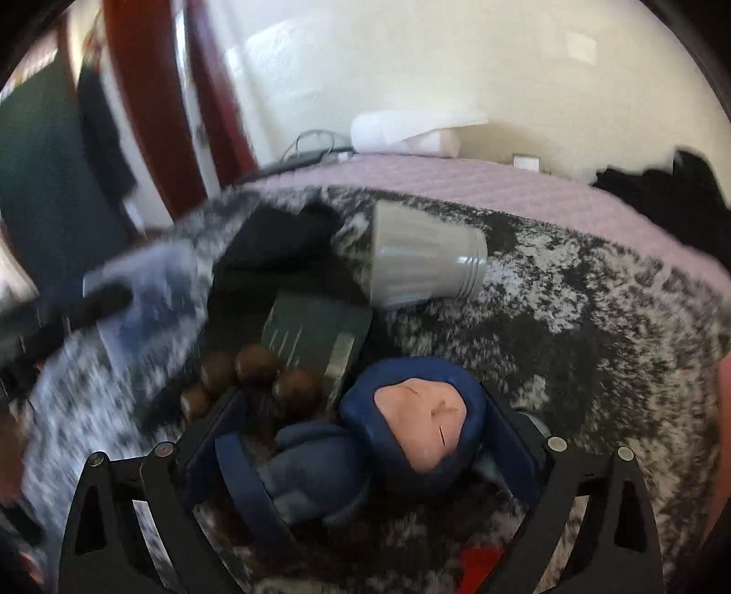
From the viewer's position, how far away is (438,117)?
0.30m

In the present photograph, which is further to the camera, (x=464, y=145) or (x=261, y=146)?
(x=261, y=146)

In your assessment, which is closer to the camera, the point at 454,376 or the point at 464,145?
the point at 454,376

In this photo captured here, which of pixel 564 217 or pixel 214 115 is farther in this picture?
pixel 214 115

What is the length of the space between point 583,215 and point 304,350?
25.9 cm

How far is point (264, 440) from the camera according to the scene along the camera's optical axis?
10.1 cm

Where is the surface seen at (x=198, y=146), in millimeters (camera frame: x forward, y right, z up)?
(561, -426, 437)

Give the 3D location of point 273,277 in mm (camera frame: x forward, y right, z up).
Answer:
(157, -50, 20)

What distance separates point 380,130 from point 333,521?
42.1 cm

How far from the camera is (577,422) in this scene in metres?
0.09

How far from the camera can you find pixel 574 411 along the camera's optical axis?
0.303ft

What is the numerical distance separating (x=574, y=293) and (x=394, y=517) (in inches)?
6.05

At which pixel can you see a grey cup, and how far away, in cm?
(425,256), 12.3 cm

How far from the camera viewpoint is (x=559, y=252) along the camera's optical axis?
0.515ft

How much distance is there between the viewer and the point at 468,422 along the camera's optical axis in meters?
0.08

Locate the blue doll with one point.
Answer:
(411, 433)

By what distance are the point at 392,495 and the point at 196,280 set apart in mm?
240

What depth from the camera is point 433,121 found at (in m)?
0.30

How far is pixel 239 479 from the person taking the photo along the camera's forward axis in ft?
0.20

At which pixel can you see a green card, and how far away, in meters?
(315,338), 0.131 meters
